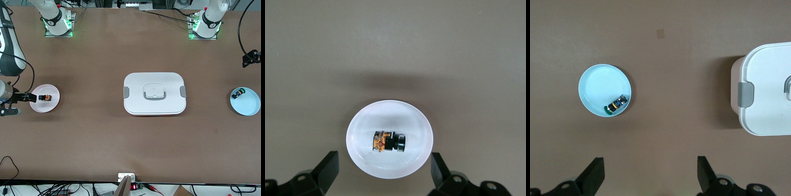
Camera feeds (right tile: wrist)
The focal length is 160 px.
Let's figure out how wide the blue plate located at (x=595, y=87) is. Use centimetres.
I'd estimate 18.8 cm.
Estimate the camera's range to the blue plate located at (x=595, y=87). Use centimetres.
56.2 cm, roughly.
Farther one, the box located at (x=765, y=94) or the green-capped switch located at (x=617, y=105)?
My answer is the green-capped switch.
